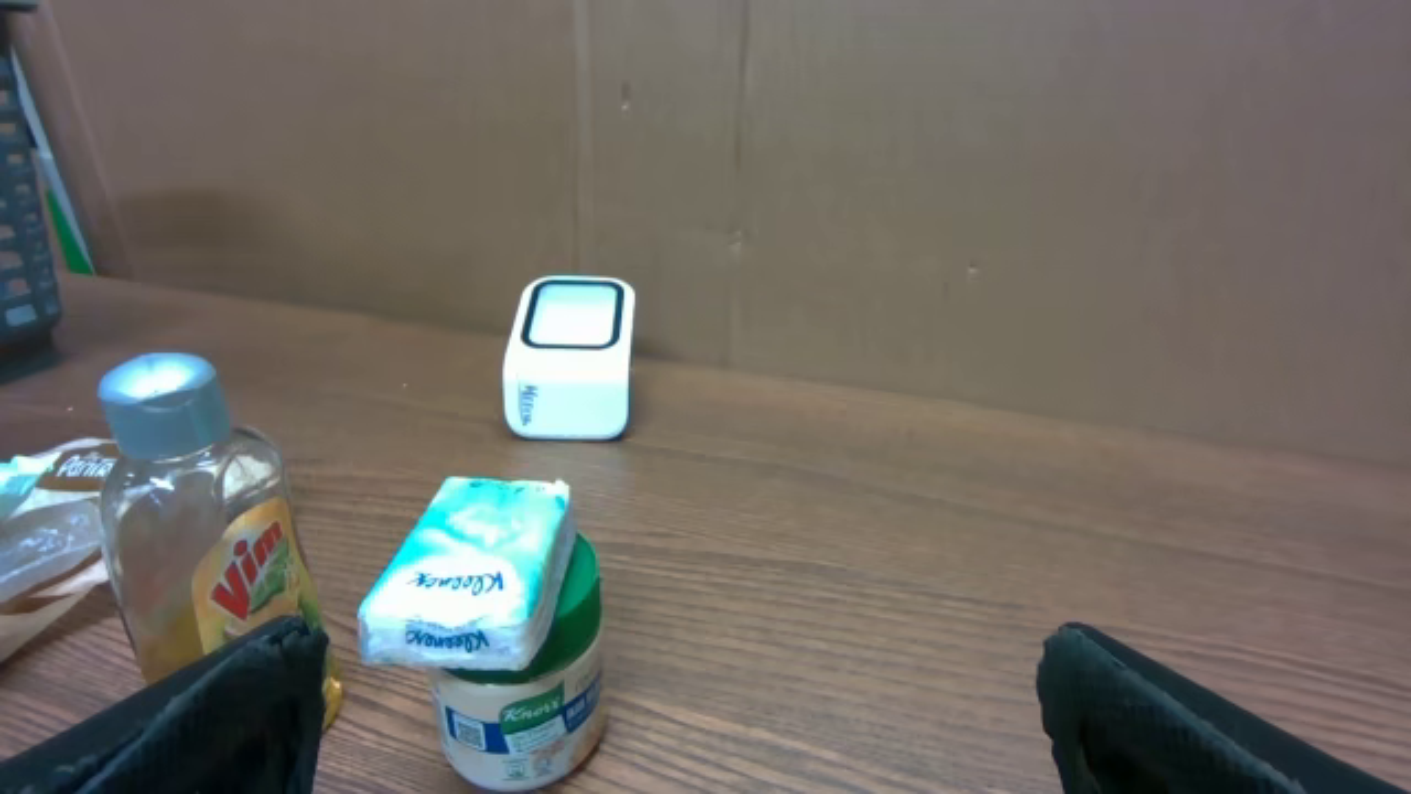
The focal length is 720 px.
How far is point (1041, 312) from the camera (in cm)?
56.3
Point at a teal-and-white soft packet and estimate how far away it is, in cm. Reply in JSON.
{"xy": [457, 605], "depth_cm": 21.1}
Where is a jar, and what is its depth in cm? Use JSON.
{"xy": [521, 717], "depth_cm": 25.0}
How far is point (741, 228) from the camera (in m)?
0.608
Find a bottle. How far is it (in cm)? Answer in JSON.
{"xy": [208, 572], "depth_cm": 23.8}
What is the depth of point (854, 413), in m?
0.585
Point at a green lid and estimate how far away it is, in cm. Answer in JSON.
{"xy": [580, 594], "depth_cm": 25.1}
